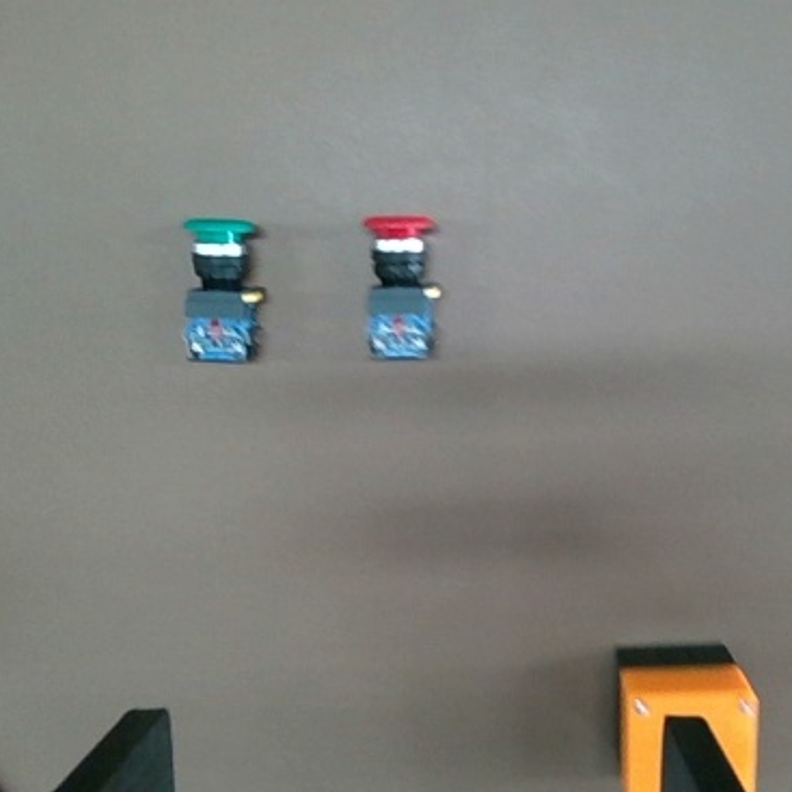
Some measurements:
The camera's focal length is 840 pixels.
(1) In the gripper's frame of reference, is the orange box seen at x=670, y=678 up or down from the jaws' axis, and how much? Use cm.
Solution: down: 12.4
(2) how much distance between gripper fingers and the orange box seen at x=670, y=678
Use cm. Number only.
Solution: 36.4
